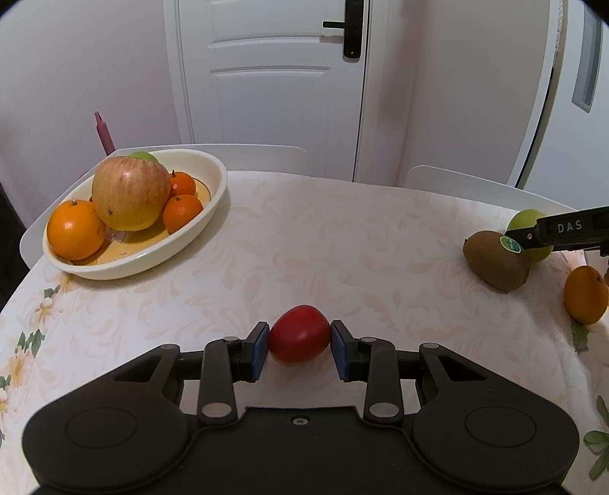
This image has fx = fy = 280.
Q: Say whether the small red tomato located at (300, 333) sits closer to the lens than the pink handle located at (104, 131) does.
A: yes
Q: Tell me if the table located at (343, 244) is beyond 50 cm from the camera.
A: no
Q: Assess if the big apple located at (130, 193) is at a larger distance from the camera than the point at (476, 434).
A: yes
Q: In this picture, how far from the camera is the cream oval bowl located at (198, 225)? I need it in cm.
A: 21.0
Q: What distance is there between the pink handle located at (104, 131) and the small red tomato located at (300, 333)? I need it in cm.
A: 51.8
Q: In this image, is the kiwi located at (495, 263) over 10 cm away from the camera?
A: yes
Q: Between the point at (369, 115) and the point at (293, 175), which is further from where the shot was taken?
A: point at (369, 115)
